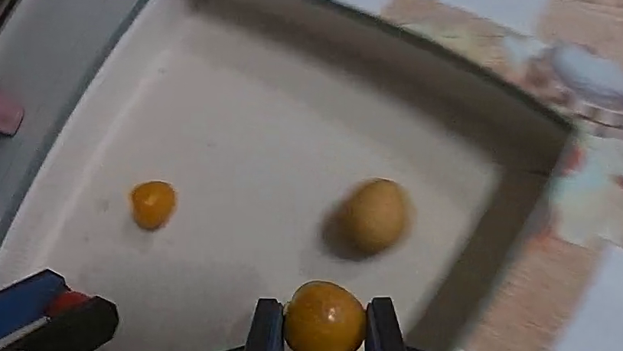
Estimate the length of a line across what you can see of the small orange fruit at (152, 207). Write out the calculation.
Actual size ≈ 2.2 cm
Edges: (152, 181), (152, 230)
Size in the image = 230 - 181 = 49 px
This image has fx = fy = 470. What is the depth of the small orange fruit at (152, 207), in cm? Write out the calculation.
Depth = focal length * actual size / size in the image = 470 * 2.2 / 49 = 21.1 cm
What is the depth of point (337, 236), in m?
0.185
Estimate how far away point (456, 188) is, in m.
0.175
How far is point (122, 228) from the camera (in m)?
0.221
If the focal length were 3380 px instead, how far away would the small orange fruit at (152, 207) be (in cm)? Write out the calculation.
Depth = focal length * actual size / size in the image = 3380 * 2.2 / 49 = 151.8 cm
